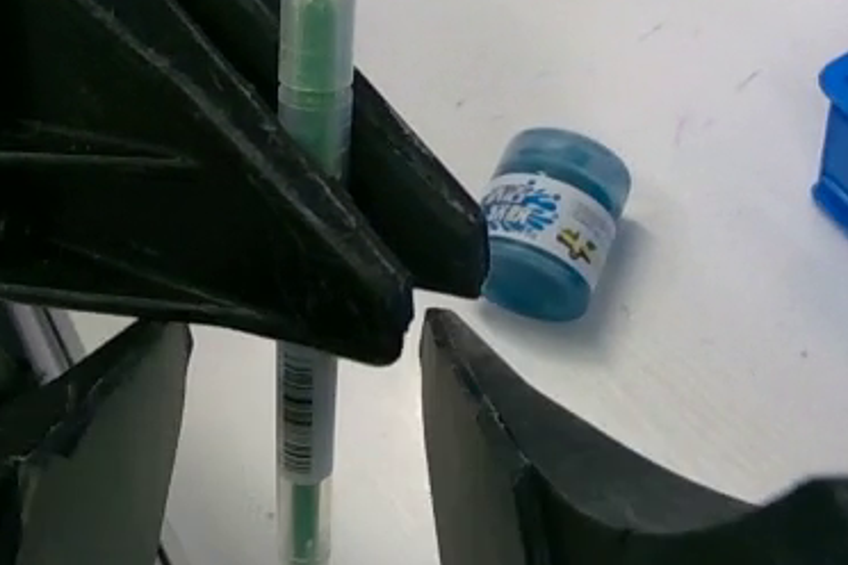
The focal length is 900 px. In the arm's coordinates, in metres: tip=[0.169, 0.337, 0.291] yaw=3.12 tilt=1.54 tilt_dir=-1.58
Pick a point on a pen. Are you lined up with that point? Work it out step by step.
Pen: at (318, 5)
Spot straight below the gripper: (299, 329)
Error right in the image ≈ 0.023 m
Error up in the image ≈ 0.014 m
Image right, in the arm's axes = (cos(yaw), sin(yaw)) = (cos(3.12), sin(3.12)) = (-1.000, 0.022)
Image up, in the arm's axes = (-sin(yaw), cos(yaw)) = (-0.022, -1.000)
Move = error right · image right + error up · image up = 0.023 · (-1.000, 0.022) + 0.014 · (-0.022, -1.000) = (-0.023, -0.013) m
Goal = tip + move = (0.169, 0.337) + (-0.023, -0.013) = (0.146, 0.324) m
Distance to move = √((-0.023)² + (-0.013)²) = 0.026 m
Lined up (within 0.02 m)? 0.026 ≥ 0.02, so no
